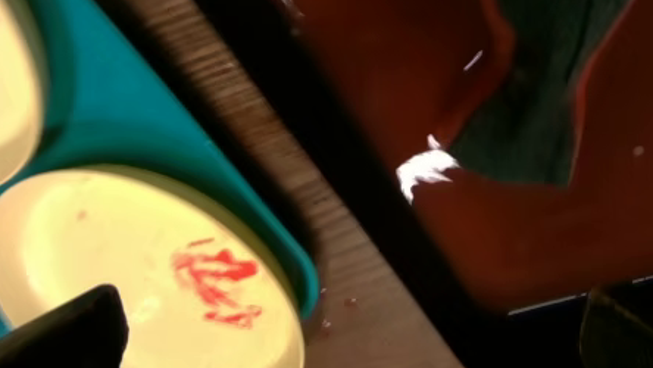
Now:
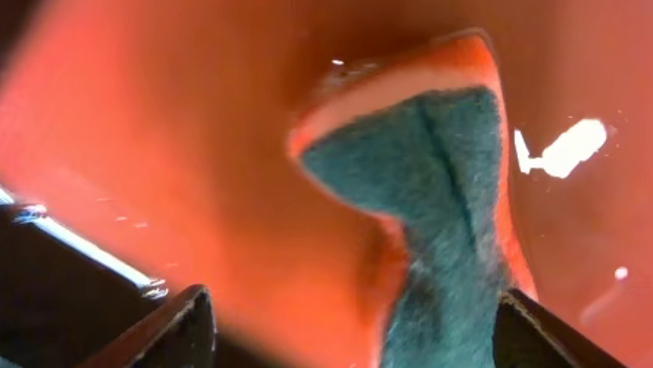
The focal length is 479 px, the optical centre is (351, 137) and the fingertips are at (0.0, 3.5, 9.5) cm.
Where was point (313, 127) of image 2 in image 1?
out of view
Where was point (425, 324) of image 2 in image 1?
[501, 120]
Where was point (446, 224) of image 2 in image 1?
[567, 44]
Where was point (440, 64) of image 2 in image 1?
out of view
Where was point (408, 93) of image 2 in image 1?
out of view
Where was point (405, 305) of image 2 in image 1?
[492, 103]
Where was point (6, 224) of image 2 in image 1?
out of view
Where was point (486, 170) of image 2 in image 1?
[609, 16]
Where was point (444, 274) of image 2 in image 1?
[545, 83]
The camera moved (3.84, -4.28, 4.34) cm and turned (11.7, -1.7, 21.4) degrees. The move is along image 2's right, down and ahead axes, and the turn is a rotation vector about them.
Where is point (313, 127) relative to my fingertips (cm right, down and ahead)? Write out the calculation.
In image 1: out of view, so can't triangulate
Depth ≈ 11.4 cm
Right of the camera = (x − centre x) × depth / focal length = (313 − 351) × 11.4 / 479 = -0.9 cm
Down from the camera = (y − centre y) × depth / focal length = (127 − 137) × 11.4 / 479 = -0.2 cm
Offset = (right, down, depth) − fingertips = (-0.9, -0.2, 11.4) − (0.0, 3.5, 9.5) = (-0.9, -3.7, 1.9) cm
Between the fingers? no
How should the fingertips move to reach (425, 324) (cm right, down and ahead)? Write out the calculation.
In image 1: (501, 120)
Lens distortion: small
Without the rotation = (501, 120) rotated by (-11.7, 1.7, -21.4) degrees = (518, 159)
Disparity in y = 159 − 324 = -165 px
Pixels from centre = 159 − 137 = 22 px
Depth = (focal length × move down − pixels from centre × move ahead) / disparity = (479 × (-4.28) − 22 × 4.34) / (-165) = (-2050.12 − 95.48) / (-165) = -2145.6 / (-165) = 13.0 cm
Right of the camera = (x − centre x) × depth / focal length = (425 − 351) × 13.0 / 479 = 2.0 cm
Down from the camera = (y − centre y) × depth / focal length = (324 − 137) × 13.0 / 479 = 5.1 cm
Offset = (right, down, depth) − fingertips = (2.0, 5.1, 13.0) − (0.0, 3.5, 9.5) = (2.0, 1.6, 3.5) cm
Between the fingers? no
